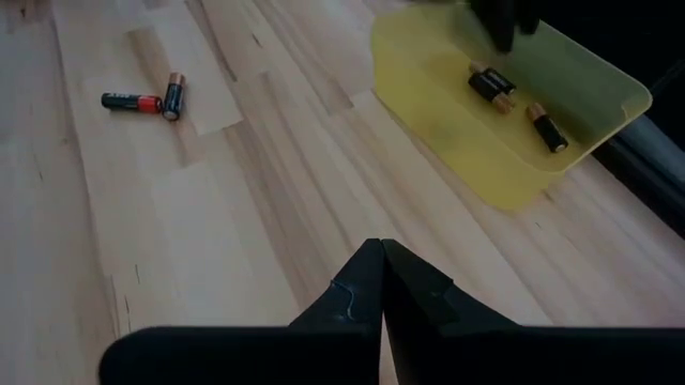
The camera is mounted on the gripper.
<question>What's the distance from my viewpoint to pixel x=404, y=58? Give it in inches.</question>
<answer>Approximately 10.3 in.</answer>
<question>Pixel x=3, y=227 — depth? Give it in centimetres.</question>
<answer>It's about 25.4 cm away.</answer>
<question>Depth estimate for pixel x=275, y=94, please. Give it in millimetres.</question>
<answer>It's about 326 mm away.</answer>
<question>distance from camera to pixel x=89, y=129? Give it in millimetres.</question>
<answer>Roughly 301 mm from the viewpoint.</answer>
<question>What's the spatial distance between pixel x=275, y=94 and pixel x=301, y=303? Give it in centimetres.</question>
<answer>It comes to 19.5 cm.</answer>
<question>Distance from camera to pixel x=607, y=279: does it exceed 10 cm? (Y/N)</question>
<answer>Y</answer>
